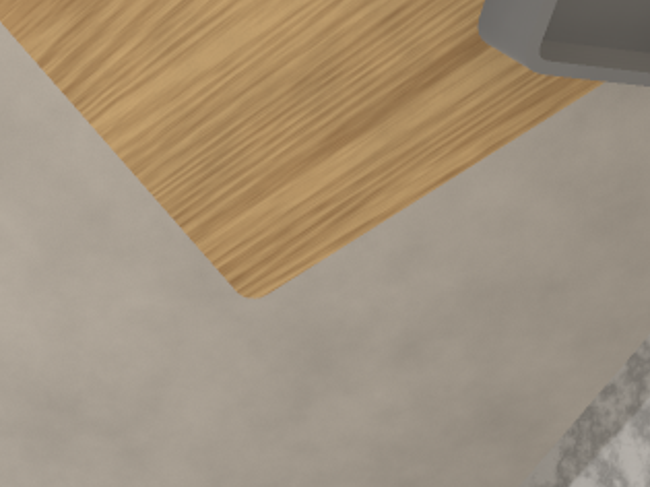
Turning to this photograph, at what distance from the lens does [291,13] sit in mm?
306

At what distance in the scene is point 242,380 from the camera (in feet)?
1.333

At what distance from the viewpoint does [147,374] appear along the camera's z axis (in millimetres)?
389

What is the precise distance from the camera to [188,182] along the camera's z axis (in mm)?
334

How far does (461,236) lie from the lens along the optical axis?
387mm

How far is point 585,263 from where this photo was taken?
0.415m
